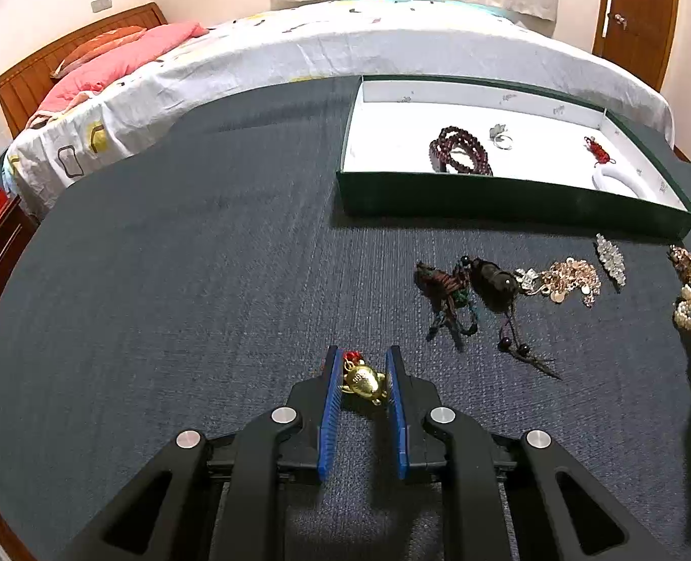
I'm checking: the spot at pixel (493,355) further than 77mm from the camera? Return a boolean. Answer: True
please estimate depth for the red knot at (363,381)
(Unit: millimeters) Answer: Estimated at 123mm.
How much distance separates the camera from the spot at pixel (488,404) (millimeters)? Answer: Looks like 123mm.
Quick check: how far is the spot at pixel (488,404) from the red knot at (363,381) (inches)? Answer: Estimated: 2.3in.
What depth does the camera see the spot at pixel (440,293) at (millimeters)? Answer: Roughly 152mm.
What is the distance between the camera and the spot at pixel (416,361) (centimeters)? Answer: Roughly 14.0cm.
